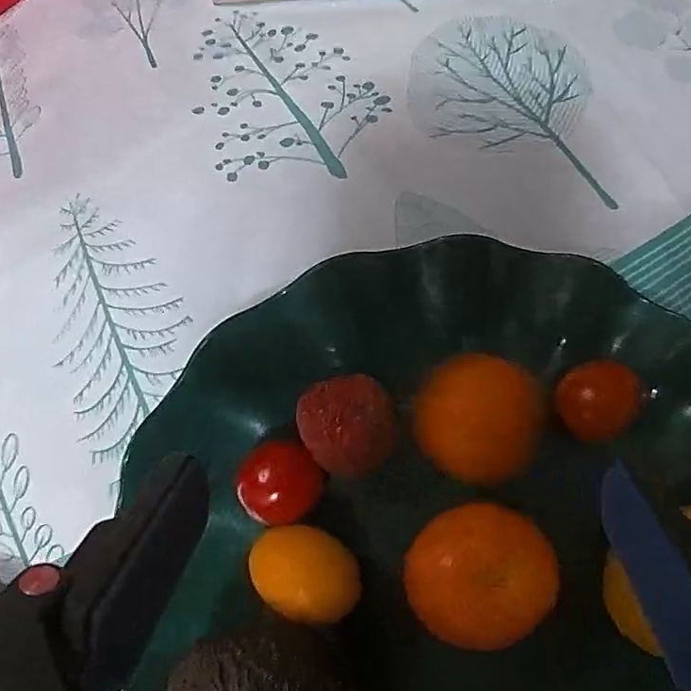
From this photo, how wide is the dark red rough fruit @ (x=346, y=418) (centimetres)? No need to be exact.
3 centimetres
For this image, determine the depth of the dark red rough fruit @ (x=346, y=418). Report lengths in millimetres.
172 millimetres
